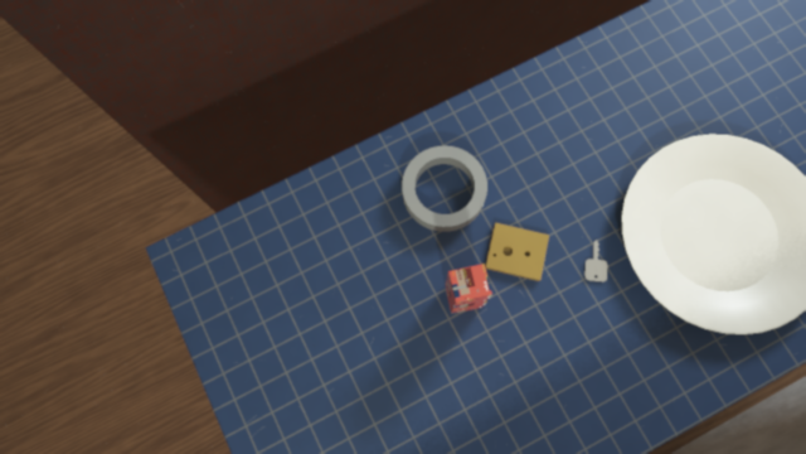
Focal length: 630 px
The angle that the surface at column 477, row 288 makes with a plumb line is 90°.
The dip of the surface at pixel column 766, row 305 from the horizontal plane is 23°.
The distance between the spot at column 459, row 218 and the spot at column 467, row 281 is 12 centimeters.
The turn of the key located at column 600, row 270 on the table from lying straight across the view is 84°.
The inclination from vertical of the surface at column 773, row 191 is 70°.
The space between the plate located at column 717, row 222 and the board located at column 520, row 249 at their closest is 9 centimeters.
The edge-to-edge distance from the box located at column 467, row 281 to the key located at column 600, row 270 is 13 centimeters.
